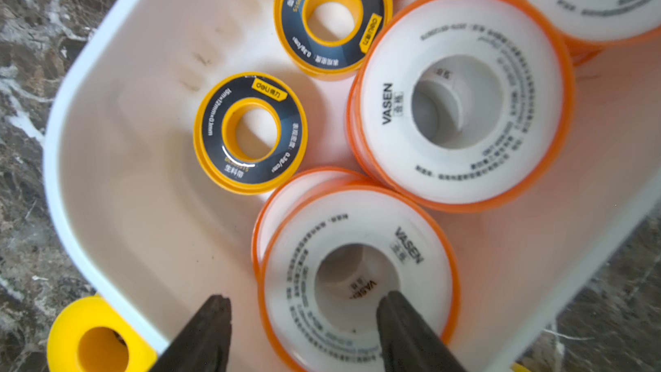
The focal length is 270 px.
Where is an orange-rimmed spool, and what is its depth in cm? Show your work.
Pixel: (414, 289)
Endpoints: (272, 344), (437, 225)
Size in pixels = sqrt((437 - 272)**2 + (344 - 225)**2) = 203 px
True size ~ 7.2 cm
Depth = focal length * true size / size in pixels = 270 * 7.2 / 203 = 9.6 cm
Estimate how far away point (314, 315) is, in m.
0.10
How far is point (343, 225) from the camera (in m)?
0.10
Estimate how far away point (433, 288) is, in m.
0.10
